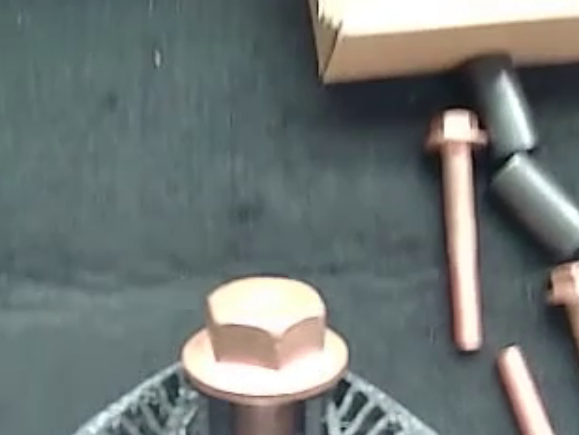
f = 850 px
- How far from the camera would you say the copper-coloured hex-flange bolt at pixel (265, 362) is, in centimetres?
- Maybe 11.4 centimetres.
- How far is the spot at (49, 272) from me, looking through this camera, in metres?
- 0.253 metres or so.
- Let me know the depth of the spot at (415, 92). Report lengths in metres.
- Roughly 0.284 metres.
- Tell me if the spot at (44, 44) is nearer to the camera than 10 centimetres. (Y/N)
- N
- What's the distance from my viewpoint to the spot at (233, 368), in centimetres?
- I'd say 11.4 centimetres.
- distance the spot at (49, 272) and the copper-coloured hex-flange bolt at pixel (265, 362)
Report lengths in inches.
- Straight line: 6.1 inches.
